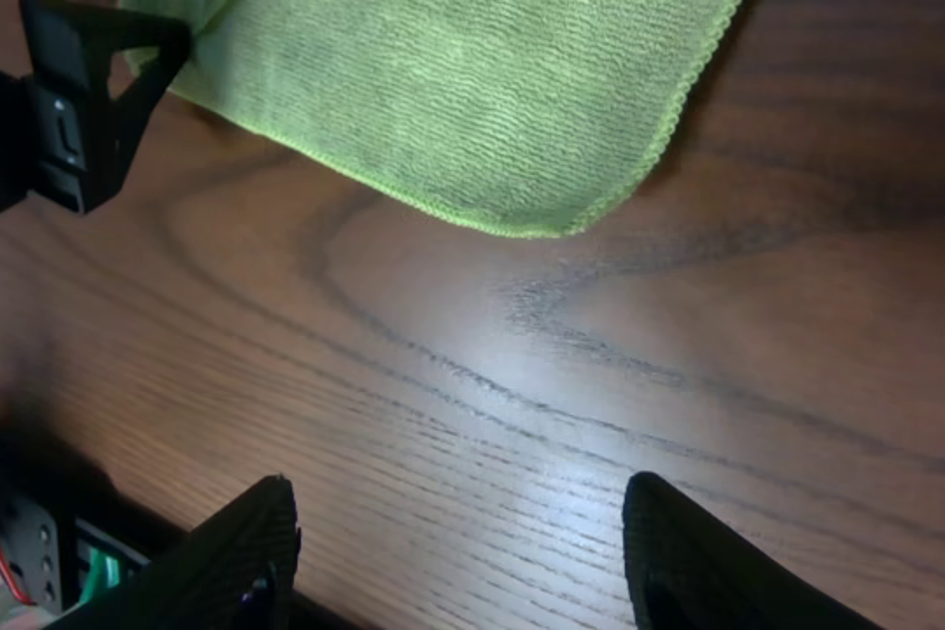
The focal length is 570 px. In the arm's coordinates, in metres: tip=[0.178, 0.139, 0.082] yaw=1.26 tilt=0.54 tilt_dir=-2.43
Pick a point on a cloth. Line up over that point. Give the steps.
Cloth: at (494, 105)
Going straight down, the gripper lands at: (592, 381)
Error right in the picture ~ -0.034 m
Error up in the picture ~ 0.086 m
Picture right, in the arm's axes = (cos(yaw), sin(yaw)) = (cos(1.26), sin(1.26)) = (0.306, 0.952)
Picture up, in the arm's axes = (-sin(yaw), cos(yaw)) = (-0.952, 0.306)
Move = error right * picture right + error up * picture up = -0.034 * (0.306, 0.952) + 0.086 * (-0.952, 0.306) = (-0.092, -0.006) m
Target = tip + move = (0.178, 0.139) + (-0.092, -0.006) = (0.086, 0.133) m
Length of the move = sqrt((-0.092)**2 + (-0.006)**2) = 0.092 m
Lined up to begin with (within 0.02 m)? 0.092 >= 0.02, so no
